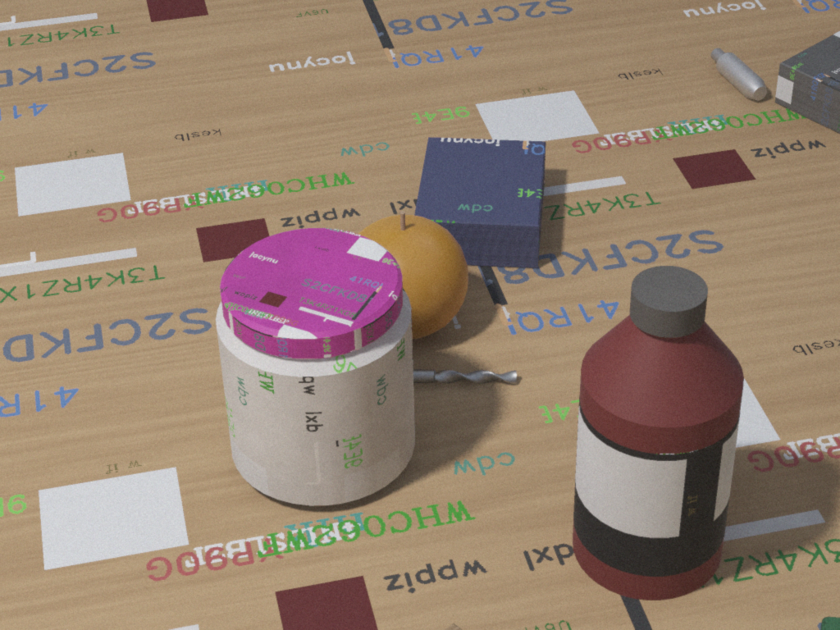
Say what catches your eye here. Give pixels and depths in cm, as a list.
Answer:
- plug (739,75): 105.2 cm
- box (486,197): 92.2 cm

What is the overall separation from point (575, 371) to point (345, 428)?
0.508ft

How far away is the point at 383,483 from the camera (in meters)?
0.778

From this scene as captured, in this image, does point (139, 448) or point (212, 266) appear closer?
point (139, 448)

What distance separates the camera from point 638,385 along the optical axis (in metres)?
0.669

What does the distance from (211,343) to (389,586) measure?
0.195 metres

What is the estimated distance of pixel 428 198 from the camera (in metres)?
0.923

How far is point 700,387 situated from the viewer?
26.33 inches

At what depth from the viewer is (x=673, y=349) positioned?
66.6 centimetres

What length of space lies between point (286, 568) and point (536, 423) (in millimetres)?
148

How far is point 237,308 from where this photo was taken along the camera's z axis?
72.9cm

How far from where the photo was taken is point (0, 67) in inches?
43.46

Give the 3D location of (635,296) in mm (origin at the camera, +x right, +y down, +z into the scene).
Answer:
(84, -7, 662)

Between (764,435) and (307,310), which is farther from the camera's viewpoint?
(764,435)

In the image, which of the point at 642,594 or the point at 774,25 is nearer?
the point at 642,594

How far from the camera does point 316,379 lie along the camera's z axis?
724mm

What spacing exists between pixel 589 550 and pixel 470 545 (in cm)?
5.7

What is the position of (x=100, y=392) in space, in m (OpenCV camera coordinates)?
(-0.160, 0.039, 0.845)
